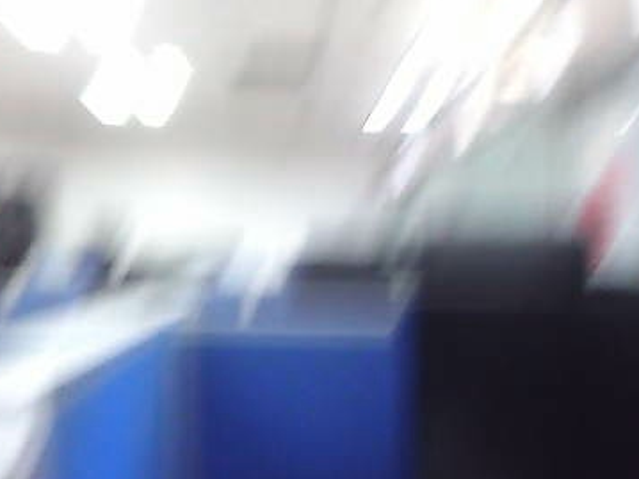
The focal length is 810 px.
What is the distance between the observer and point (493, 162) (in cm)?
343.1

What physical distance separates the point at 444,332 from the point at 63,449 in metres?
0.455

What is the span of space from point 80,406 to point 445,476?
44.7cm

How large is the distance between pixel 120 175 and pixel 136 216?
283 mm

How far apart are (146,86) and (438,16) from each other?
1.458 m

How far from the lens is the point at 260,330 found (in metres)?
0.941

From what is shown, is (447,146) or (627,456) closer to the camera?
(627,456)

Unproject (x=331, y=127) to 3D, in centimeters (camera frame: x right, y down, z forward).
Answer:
(6.4, -58.1, 417.8)

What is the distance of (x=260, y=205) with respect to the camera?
161.35 inches

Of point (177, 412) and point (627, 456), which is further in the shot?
point (177, 412)

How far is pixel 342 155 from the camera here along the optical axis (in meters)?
4.188

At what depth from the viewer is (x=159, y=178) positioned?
13.214ft

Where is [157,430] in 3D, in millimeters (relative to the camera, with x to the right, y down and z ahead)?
(-147, 173, 731)

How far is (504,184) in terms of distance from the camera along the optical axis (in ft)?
10.964

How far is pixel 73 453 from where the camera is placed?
1.352 ft

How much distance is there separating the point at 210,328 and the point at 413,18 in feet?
10.014

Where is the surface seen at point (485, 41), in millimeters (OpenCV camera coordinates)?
(759, -907, 3737)

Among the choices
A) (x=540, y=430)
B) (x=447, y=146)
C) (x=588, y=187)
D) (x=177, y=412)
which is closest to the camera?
(x=540, y=430)

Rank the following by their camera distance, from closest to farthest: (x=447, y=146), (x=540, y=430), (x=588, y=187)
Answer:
(x=540, y=430) < (x=588, y=187) < (x=447, y=146)

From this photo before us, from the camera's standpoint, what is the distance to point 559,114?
306.9cm

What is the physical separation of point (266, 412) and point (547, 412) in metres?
0.324

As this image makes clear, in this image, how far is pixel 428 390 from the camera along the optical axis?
771mm

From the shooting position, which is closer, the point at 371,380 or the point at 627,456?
the point at 627,456
